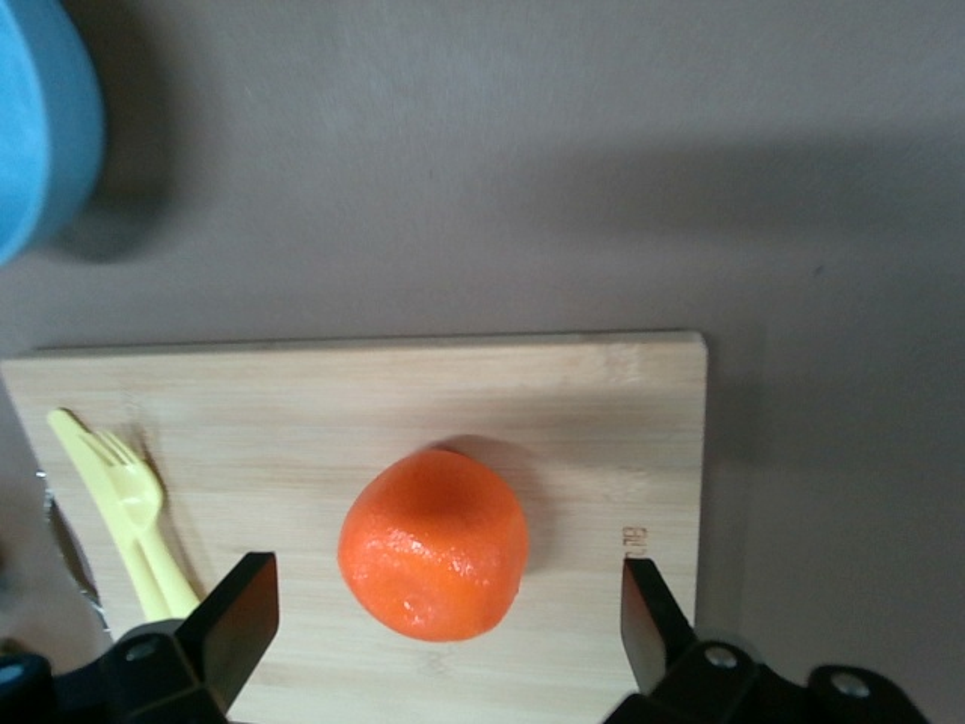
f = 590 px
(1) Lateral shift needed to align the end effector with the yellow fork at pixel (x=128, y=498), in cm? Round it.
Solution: Left: 17 centimetres.
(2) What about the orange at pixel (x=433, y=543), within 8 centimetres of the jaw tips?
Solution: Yes.
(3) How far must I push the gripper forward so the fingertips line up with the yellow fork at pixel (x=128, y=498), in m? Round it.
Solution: Roughly 0.13 metres.
